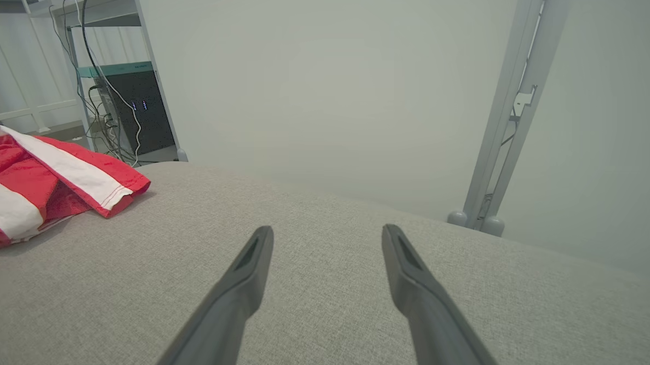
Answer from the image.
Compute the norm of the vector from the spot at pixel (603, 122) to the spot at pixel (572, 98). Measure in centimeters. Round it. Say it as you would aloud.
six centimetres
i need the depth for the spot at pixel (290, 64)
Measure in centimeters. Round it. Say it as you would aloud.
sixty-seven centimetres
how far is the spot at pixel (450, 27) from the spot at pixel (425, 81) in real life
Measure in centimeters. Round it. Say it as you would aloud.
nine centimetres
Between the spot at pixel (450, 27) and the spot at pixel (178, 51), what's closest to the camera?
the spot at pixel (450, 27)
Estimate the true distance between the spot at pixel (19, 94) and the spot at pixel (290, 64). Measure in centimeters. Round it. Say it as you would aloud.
two hundred twenty-nine centimetres
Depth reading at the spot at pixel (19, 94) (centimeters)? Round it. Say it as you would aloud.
one hundred seventy-seven centimetres
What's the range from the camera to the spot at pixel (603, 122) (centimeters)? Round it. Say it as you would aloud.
forty-four centimetres
